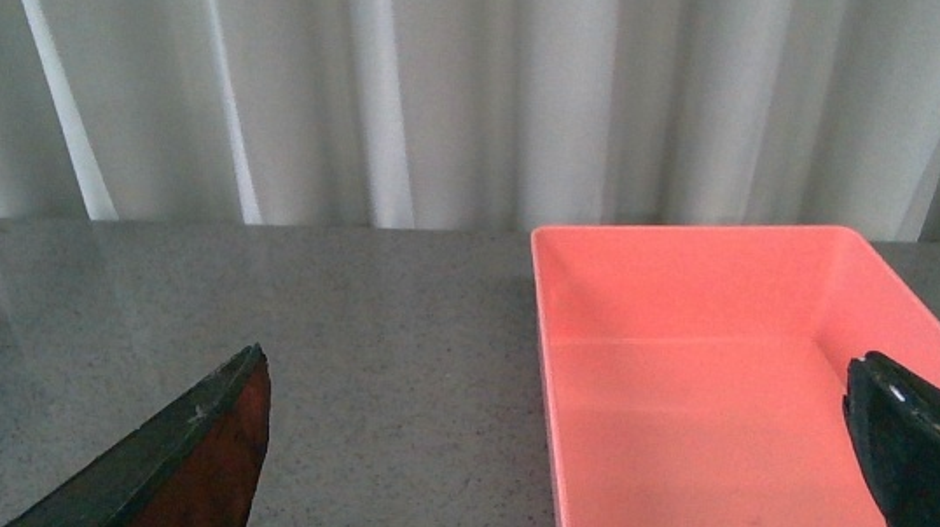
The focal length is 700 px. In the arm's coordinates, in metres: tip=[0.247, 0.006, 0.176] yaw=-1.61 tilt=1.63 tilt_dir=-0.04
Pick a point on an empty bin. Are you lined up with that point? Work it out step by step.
Empty bin: at (734, 417)
Where the gripper would land if it went straight down: below the image
Offset right in the image ≈ 0.157 m
Offset up in the image ≈ 0.289 m
Image right, in the arm's axes = (cos(yaw), sin(yaw)) = (cos(-1.61), sin(-1.61)) = (-0.039, -0.999)
Image up, in the arm's axes = (-sin(yaw), cos(yaw)) = (0.999, -0.039)
Move = offset right × image right + offset up × image up = 0.157 × (-0.039, -0.999) + 0.289 × (0.999, -0.039) = (0.283, -0.168) m
Target = tip + move = (0.247, 0.006) + (0.283, -0.168) = (0.530, -0.162) m
Length of the move = √(0.283² + (-0.168)²) = 0.329 m
Lined up (within 0.02 m)? 0.329 ≥ 0.02, so no
